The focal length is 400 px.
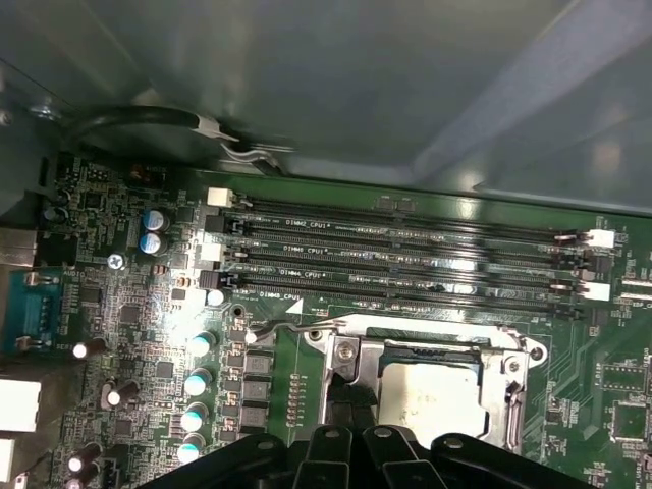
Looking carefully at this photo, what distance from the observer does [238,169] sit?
0.543ft

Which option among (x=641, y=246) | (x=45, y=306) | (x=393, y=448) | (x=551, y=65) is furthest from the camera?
(x=641, y=246)

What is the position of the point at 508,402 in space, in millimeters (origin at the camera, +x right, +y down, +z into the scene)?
(75, 63, 165)

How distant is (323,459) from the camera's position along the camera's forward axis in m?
0.098

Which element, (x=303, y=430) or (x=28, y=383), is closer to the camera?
(x=28, y=383)

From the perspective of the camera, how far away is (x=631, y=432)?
0.572 ft

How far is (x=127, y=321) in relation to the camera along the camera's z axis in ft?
0.533

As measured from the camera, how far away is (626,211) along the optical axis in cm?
17.2

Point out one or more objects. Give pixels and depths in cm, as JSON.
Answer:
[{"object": "cpu", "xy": [428, 392], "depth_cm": 16.1}]

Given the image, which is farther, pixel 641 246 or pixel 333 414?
pixel 641 246

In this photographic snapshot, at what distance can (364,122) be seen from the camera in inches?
4.41

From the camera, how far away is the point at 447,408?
16.2 centimetres

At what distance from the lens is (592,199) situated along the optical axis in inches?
6.33

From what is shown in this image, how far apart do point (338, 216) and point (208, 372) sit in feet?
0.273

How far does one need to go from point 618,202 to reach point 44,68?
0.198 meters

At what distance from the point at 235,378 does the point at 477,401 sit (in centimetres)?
9.9

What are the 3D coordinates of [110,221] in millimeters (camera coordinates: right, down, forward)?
(-88, -11, 164)

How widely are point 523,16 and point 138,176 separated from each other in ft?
0.444
